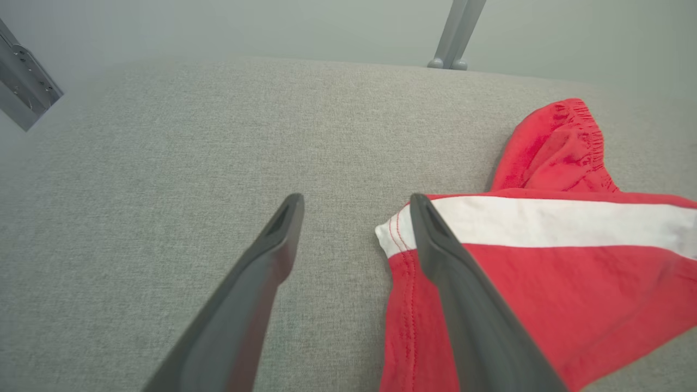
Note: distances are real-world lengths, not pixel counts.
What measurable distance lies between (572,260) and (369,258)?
120mm

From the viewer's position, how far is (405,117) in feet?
0.945

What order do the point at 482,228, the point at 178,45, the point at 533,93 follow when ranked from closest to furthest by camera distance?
1. the point at 482,228
2. the point at 533,93
3. the point at 178,45

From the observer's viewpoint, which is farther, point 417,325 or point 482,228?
point 482,228

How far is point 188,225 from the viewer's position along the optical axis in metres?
0.194

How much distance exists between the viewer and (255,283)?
0.229 feet

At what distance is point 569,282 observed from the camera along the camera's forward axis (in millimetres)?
135

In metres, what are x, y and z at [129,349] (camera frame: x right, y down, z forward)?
(-0.128, 0.096, 0.149)

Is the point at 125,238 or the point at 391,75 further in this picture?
the point at 391,75

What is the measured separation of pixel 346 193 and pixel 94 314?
0.185 m

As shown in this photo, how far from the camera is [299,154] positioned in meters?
0.242

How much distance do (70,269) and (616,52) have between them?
110.5 cm

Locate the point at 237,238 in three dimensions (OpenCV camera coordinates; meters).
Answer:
(-0.080, 0.037, 0.192)

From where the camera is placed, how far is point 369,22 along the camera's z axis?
23.07 inches

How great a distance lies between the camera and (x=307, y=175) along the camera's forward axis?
22.9 cm

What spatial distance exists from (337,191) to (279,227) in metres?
0.136

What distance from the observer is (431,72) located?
38.0cm

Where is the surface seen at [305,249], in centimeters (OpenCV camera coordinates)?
(-3.0, 4.5, 19.1)

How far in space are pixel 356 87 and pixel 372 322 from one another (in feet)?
0.842

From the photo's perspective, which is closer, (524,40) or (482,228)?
(482,228)

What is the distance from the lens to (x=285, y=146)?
0.247 metres

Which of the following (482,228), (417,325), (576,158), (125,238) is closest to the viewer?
(417,325)

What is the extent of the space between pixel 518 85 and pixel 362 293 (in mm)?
371
